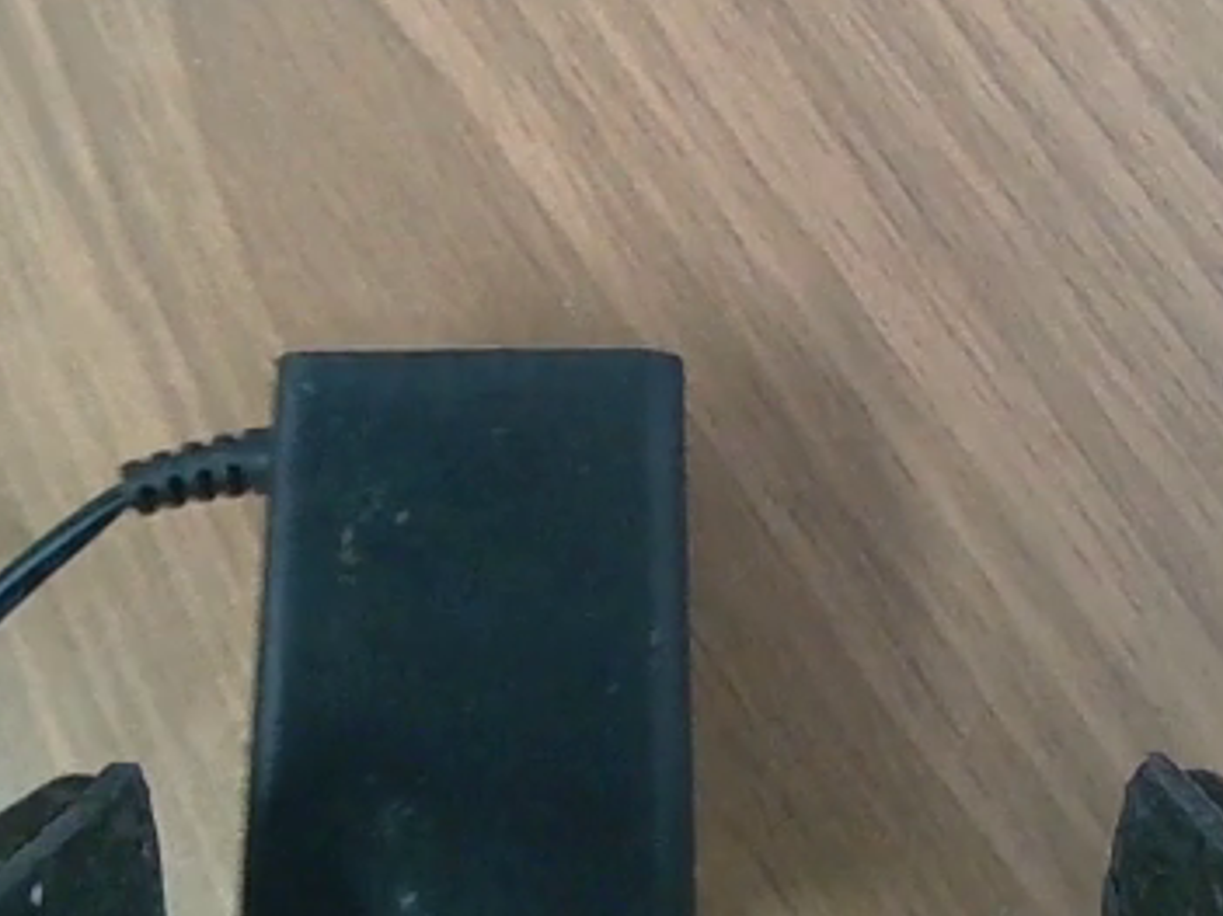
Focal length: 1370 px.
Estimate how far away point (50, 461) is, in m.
0.142
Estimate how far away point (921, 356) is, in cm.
13.5
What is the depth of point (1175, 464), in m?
0.130
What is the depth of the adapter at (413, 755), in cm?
10.3
